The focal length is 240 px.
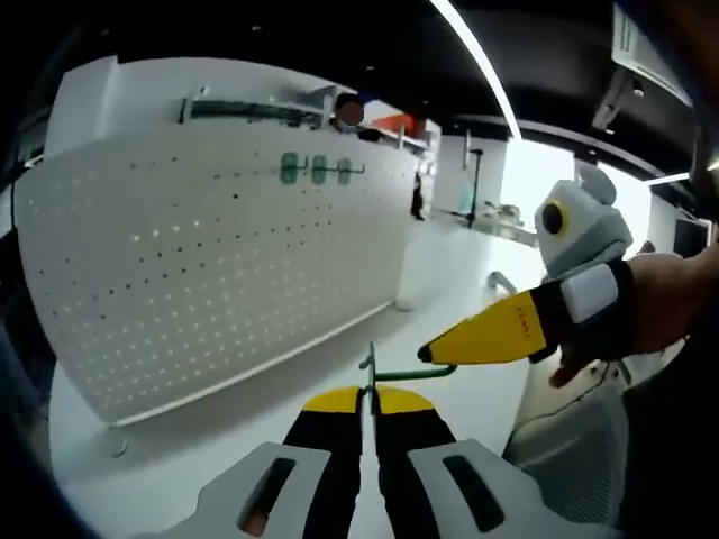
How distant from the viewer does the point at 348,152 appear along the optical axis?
0.351 m

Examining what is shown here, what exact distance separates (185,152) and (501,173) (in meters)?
5.681

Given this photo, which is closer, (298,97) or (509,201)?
(298,97)

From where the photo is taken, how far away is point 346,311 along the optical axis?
19.15 inches

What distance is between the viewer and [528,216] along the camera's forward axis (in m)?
4.105

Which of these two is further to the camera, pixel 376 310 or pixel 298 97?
pixel 298 97

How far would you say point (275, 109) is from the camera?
6.370 ft

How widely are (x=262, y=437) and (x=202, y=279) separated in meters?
0.220

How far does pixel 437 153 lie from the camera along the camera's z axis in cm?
466.7

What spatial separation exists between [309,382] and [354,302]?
0.196 m

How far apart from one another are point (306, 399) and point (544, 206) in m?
0.374

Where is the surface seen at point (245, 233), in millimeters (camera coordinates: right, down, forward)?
(-148, -52, 274)

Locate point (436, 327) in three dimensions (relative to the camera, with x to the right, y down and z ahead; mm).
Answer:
(171, 123, 526)

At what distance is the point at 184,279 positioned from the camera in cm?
22.8

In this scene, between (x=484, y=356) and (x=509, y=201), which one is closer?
(x=484, y=356)

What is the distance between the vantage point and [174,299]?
0.222 metres

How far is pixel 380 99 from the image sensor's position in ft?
10.976
